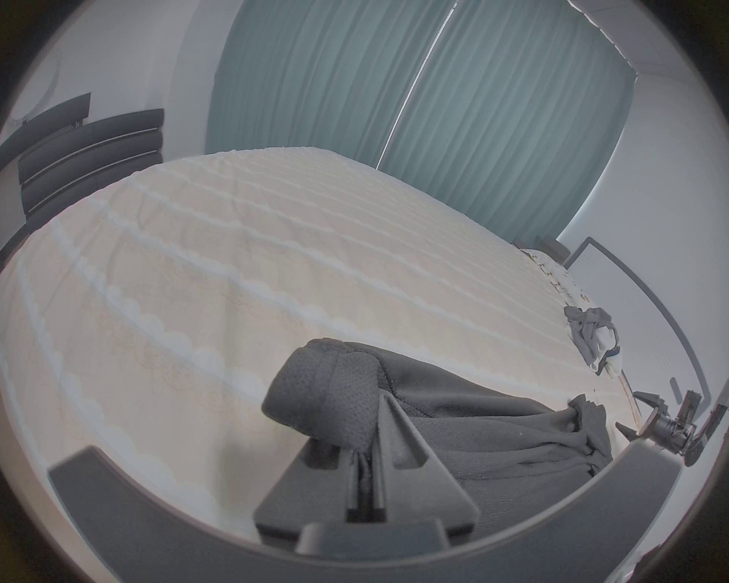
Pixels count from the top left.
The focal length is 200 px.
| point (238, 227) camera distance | 20.8 cm |
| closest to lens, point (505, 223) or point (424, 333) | Point (424, 333) |
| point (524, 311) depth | 37.6 cm |
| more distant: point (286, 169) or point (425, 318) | Point (286, 169) |
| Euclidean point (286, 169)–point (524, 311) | 68.2 cm |
